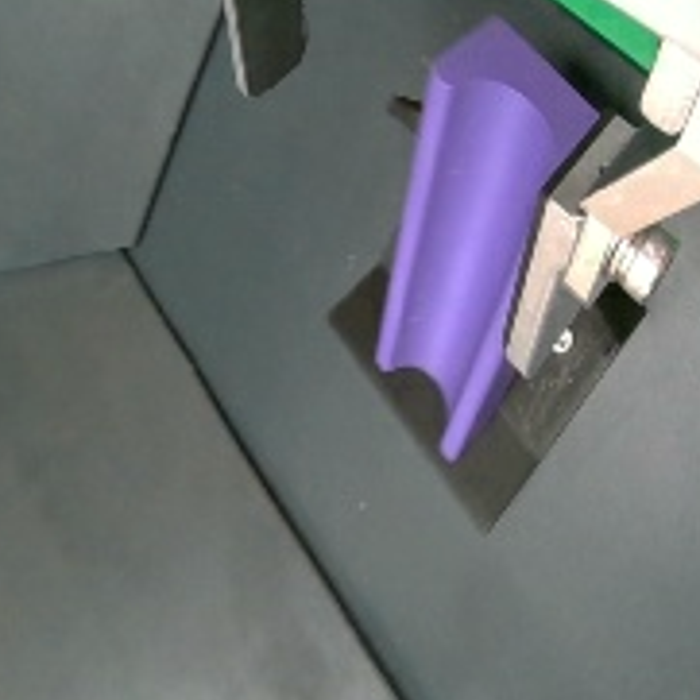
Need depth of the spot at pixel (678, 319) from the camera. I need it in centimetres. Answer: Close to 27.1 cm.
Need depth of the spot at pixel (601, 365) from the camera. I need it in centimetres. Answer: Close to 28.6 cm.
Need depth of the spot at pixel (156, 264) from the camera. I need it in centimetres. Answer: Close to 46.0 cm.
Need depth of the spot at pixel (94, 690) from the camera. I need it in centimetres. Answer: Close to 38.1 cm.
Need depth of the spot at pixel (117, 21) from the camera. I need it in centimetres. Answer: Close to 38.7 cm.
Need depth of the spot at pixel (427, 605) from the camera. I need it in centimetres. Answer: Close to 36.5 cm.
